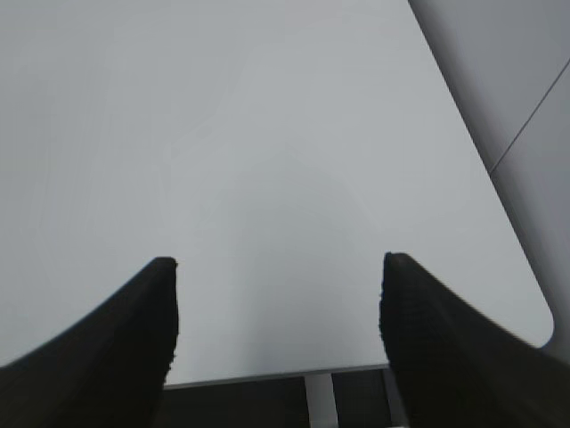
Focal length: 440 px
how far away is the spot at pixel [419, 394] from the camera in this shot
Maybe 9.6 cm.
Taking 20 cm as the threshold, is the spot at pixel [362, 351] beyond it from the camera? (Y/N)
Y
Could you estimate how much farther the spot at pixel [50, 104] is from the camera than the spot at pixel [42, 206]?
Approximately 7.2 cm.
Could you estimate how far the spot at pixel [280, 156] is from the camera?
Roughly 45.1 cm from the viewpoint.
How long would a straight line from the spot at pixel [362, 351] to the spot at pixel [50, 104] be?
Around 40.7 cm.
